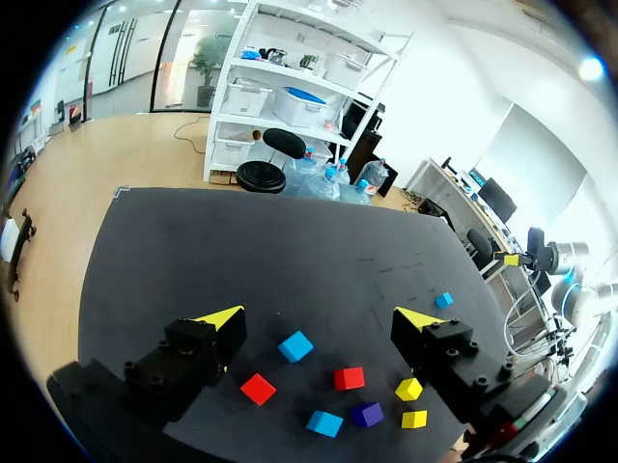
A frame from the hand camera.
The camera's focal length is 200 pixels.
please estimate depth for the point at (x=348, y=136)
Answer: 174.6 centimeters
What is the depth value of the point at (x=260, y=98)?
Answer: 108.8 centimeters
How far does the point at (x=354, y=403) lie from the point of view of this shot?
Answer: 21.6 centimeters
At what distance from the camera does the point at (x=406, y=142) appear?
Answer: 229.3 centimeters
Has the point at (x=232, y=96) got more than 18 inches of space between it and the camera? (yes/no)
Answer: Yes
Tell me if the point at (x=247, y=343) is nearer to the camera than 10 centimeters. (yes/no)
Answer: No
